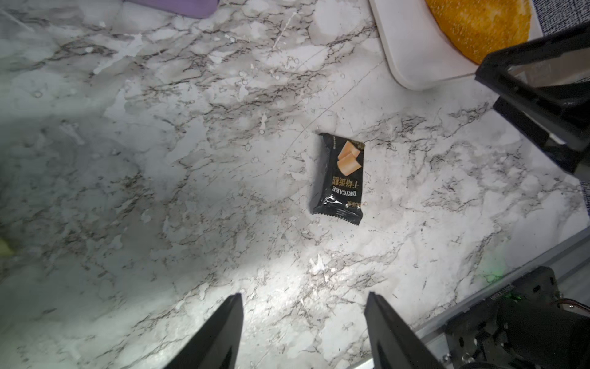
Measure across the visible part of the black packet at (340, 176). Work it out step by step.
True span ≈ 7.2 cm
Endpoints: (336, 216), (345, 138)
Span in pixels = √((345 − 336)² + (216 − 138)²) = 79 px
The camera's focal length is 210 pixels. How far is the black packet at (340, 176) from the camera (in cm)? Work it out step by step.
Distance = focal length × true span ÷ span in pixels = 210 × 7.2 ÷ 79 = 19.1 cm
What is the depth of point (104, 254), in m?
0.152
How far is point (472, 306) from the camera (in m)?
0.245
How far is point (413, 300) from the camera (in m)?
0.226
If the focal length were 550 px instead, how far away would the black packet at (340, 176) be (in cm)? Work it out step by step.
Distance = focal length × true span ÷ span in pixels = 550 × 7.2 ÷ 79 = 50.1 cm
